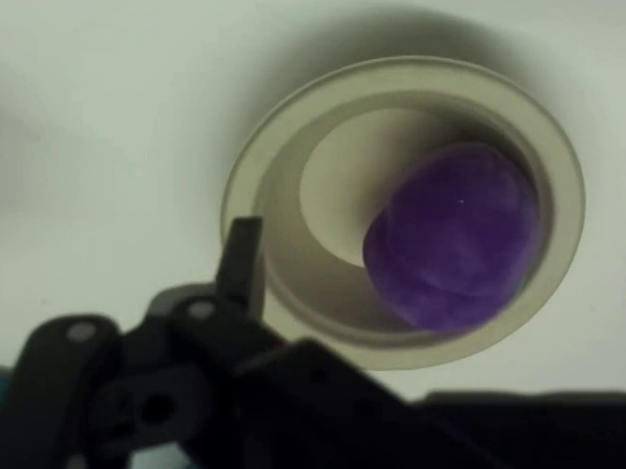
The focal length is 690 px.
- Hey, how wide's the purple plushy, in mm? Number only.
= 65
